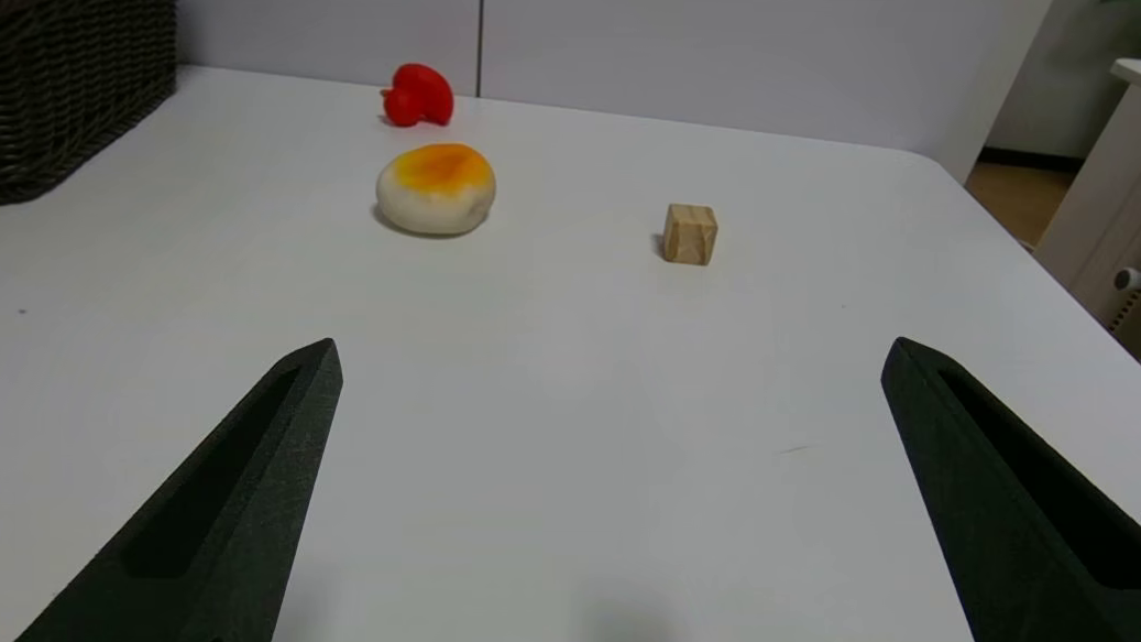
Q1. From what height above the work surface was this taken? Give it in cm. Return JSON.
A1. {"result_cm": 18.4}

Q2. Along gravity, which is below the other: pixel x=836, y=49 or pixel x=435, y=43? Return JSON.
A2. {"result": "pixel x=435, y=43"}

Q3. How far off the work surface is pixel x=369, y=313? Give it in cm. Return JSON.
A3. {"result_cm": 0.0}

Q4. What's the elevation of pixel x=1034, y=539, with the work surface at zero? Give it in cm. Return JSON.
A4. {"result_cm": 12.4}

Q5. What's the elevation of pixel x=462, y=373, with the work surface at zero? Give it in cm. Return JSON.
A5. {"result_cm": 0.0}

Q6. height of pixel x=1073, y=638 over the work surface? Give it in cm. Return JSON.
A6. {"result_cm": 12.1}

